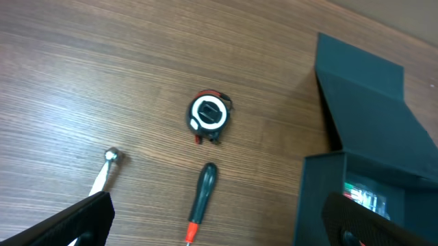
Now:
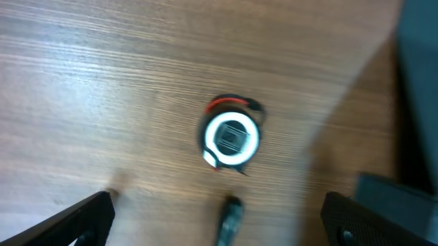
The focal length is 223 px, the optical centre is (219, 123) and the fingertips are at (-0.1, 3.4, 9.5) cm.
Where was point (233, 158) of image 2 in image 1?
[211, 125]
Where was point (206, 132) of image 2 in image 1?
[193, 106]
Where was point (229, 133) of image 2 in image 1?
[208, 108]
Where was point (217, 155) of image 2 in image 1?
[199, 121]
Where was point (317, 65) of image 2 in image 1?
[267, 82]
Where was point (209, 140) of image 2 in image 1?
[194, 111]
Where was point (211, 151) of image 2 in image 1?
[195, 118]
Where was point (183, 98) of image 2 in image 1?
[178, 93]
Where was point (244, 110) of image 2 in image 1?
[218, 97]
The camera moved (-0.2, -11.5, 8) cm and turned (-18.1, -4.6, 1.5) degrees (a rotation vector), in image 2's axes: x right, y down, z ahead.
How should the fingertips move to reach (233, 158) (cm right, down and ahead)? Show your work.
Same point in image 1: (211, 125)
Lens distortion: small
With the camera's turn undone = (211, 125) rotated by (18.1, 4.6, -1.5) degrees = (228, 52)
Disparity in y = 52 − 158 = -106 px
Pixels from centre = 52 − 123 = -71 px
Depth = (focal length × move down − pixels from centre × move ahead) / disparity = (223 × (-11.5) − (-71) × 8) / (-106) = (-2564.5 − (-568)) / (-106) = -1996.5 / (-106) = 18.8 cm
Right of the camera = (x − centre x) × depth / focal length = (233 − 219) × 18.8 / 223 = 1.2 cm
Down from the camera = (y − centre y) × depth / focal length = (158 − 123) × 18.8 / 223 = 3.0 cm
Offset = (right, down, depth) − fingertips = (1.2, 3.0, 18.8) − (-0.1, 3.4, 9.5) = (1.3, -0.4, 9.3) cm
Between the fingers? no
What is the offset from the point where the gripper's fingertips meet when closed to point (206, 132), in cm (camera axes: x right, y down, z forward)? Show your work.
Same point in image 1: (193, 106)
Lens distortion: small
With the camera's turn undone = (193, 106) rotated by (18.1, 4.6, -1.5) degrees = (208, 32)
Disparity in y = 32 − 132 = -100 px
Pixels from centre = 32 − 123 = -91 px
Depth = (focal length × move down − pixels from centre × move ahead) / disparity = (223 × (-11.5) − (-91) × 8) / (-100) = (-2564.5 − (-728)) / (-100) = -1836.5 / (-100) = 18.4 cm
Right of the camera = (x − centre x) × depth / focal length = (206 − 219) × 18.4 / 223 = -1.1 cm
Down from the camera = (y − centre y) × depth / focal length = (132 − 123) × 18.4 / 223 = 0.7 cm
Offset = (right, down, depth) − fingertips = (-1.1, 0.7, 18.4) − (-0.1, 3.4, 9.5) = (-1.0, -2.7, 8.9) cm
Between the fingers? no
